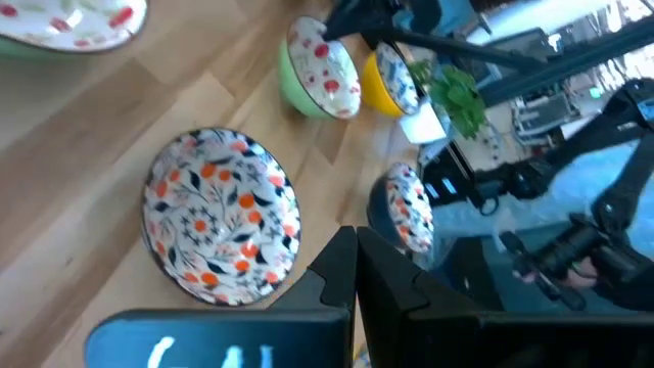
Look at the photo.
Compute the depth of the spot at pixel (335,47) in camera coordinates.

41.2 centimeters.

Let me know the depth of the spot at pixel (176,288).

23.3 centimeters.

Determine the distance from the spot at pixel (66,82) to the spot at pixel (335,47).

28.7 centimeters.

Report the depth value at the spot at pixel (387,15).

36.9 centimeters.

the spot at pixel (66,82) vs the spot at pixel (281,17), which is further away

The spot at pixel (281,17).

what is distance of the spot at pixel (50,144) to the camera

20.0 centimeters.

